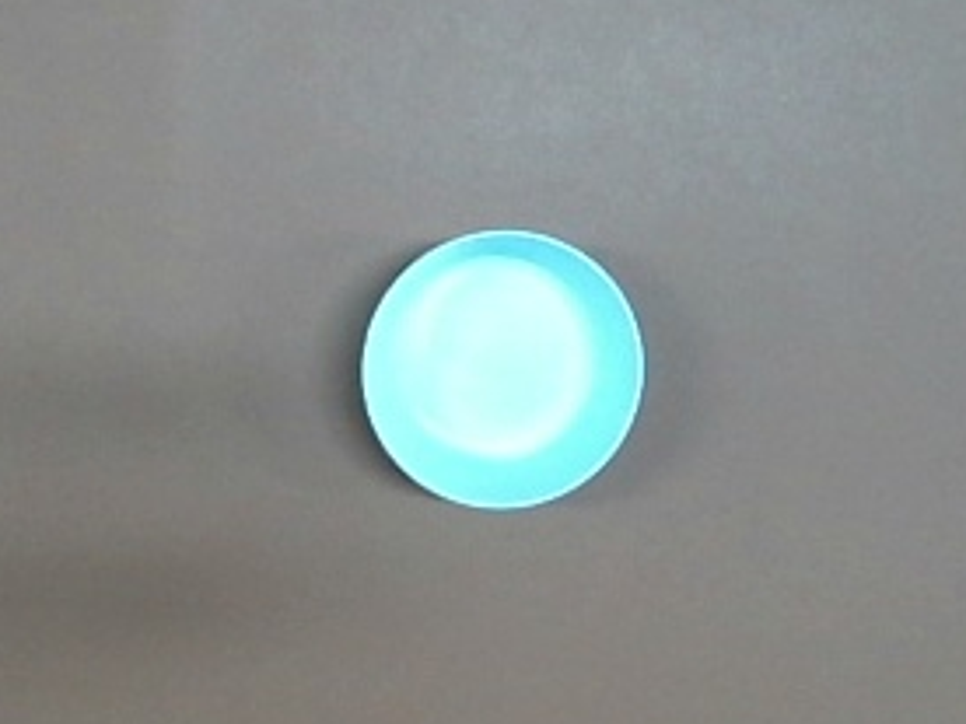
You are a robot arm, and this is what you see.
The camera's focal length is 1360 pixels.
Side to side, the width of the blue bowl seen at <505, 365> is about 124 millimeters.
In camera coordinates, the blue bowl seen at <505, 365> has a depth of 610 millimeters.
